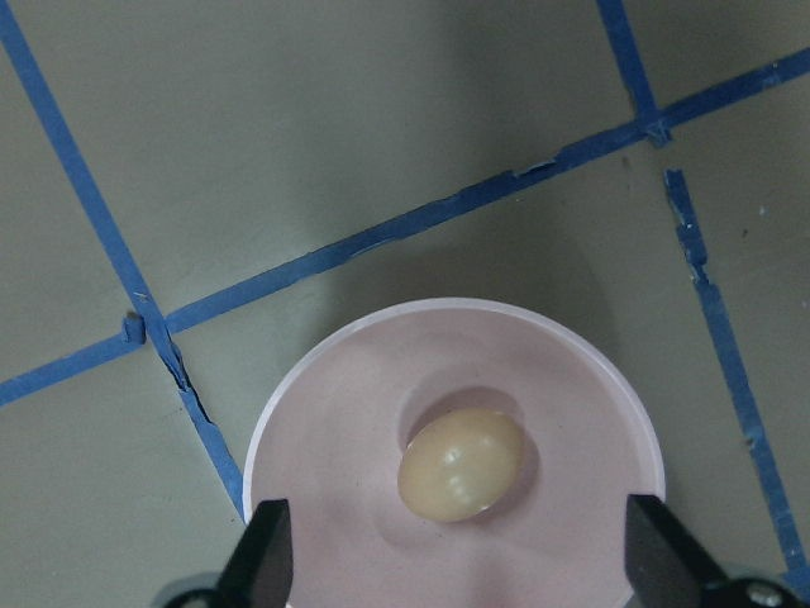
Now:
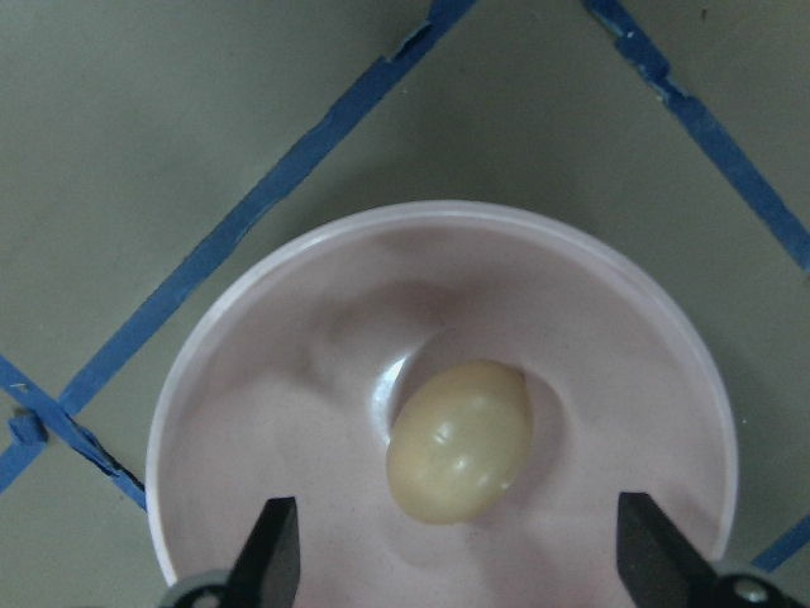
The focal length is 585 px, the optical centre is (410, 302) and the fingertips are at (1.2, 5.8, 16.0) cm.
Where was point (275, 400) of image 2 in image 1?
[338, 385]
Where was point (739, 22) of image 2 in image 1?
[767, 247]
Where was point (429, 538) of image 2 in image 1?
[405, 525]
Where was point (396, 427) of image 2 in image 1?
[420, 436]
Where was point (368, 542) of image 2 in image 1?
[361, 512]
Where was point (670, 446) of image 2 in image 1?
[613, 523]
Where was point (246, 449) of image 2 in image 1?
[308, 412]
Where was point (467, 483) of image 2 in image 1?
[455, 496]
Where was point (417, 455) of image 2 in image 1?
[429, 462]
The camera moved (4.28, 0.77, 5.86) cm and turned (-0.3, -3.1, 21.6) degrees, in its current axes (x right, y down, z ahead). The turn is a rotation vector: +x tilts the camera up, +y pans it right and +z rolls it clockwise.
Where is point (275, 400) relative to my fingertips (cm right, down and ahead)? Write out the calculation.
Match in image 1: (338, 385)
Lens distortion: small
Corrected for the turn = (338, 385) rotated by (0.3, 3.1, -21.6) degrees = (404, 396)
Parallax in x = 404 - 275 = 129 px
Pixels from centre = 404 - 410 = -6 px
Depth = (focal length · move right - pixels from centre · move ahead) / parallax = (585 · 4.28 - (-6) · 5.86) / 129 = (2503.8 - (-35.16)) / 129 = 2538.96 / 129 = 19.7 cm
Right of the camera = (x - centre x) · depth / focal length = (275 - 410) · 19.7 / 585 = -4.5 cm
Down from the camera = (y - centre y) · depth / focal length = (400 - 302) · 19.7 / 585 = 3.3 cm
Offset = (right, down, depth) - fingertips = (-4.5, 3.3, 19.7) - (1.2, 5.8, 16.0) = (-5.7, -2.5, 3.7) cm
Between the fingers? no
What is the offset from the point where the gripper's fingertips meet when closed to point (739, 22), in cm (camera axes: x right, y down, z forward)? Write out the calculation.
Match in image 1: (767, 247)
Lens distortion: small
Corrected for the turn = (767, 247) rotated by (0.3, 3.1, -21.6) degrees = (763, 104)
Parallax in y = 104 - 22 = 82 px
Pixels from centre = 104 - 302 = -198 px
Depth = (focal length · move down - pixels from centre · move ahead) / parallax = (585 · 0.77 - (-198) · 5.86) / 82 = (450.45 - (-1160.28)) / 82 = 1610.73 / 82 = 19.6 cm
Right of the camera = (x - centre x) · depth / focal length = (739 - 410) · 19.6 / 585 = 11.0 cm
Down from the camera = (y - centre y) · depth / focal length = (22 - 302) · 19.6 / 585 = -9.4 cm
Offset = (right, down, depth) - fingertips = (11.0, -9.4, 19.6) - (1.2, 5.8, 16.0) = (9.8, -15.2, 3.6) cm
Between the fingers? no
